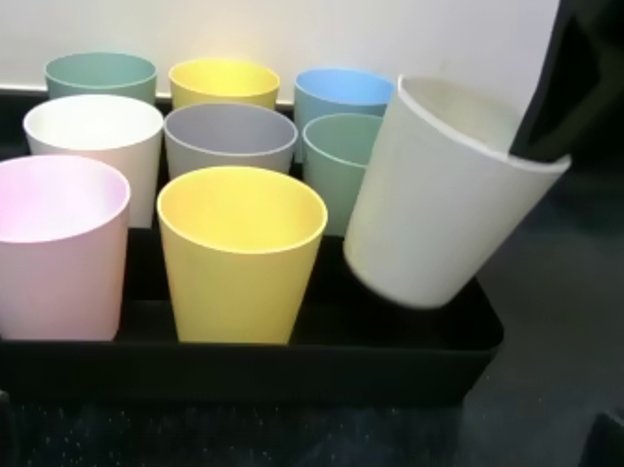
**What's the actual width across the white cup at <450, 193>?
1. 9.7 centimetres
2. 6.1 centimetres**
2

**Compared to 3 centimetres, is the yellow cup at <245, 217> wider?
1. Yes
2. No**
1

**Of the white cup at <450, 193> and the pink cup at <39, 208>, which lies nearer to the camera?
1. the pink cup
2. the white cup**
2

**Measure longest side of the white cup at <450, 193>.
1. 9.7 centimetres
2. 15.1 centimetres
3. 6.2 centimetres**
1

